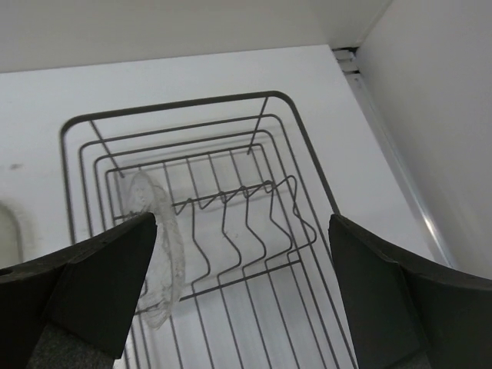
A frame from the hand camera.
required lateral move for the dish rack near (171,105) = left
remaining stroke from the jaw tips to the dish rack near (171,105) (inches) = 7.4
